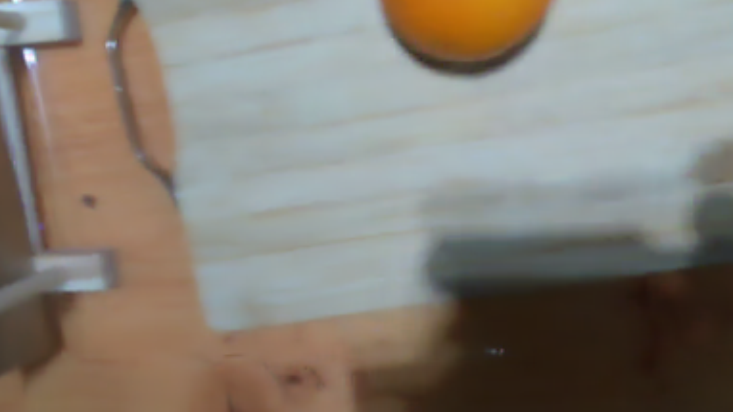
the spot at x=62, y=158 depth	17.4 in.
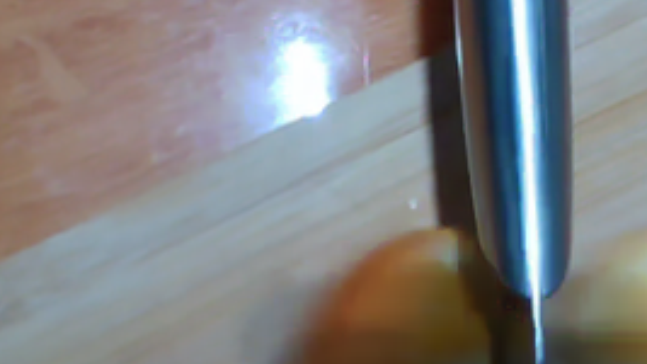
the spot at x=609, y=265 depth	11.5 in.
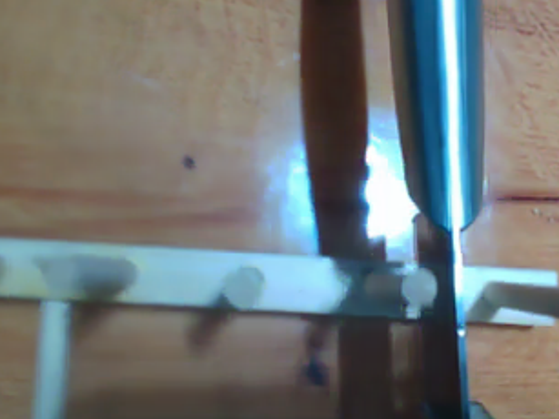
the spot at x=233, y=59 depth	11.9 in.
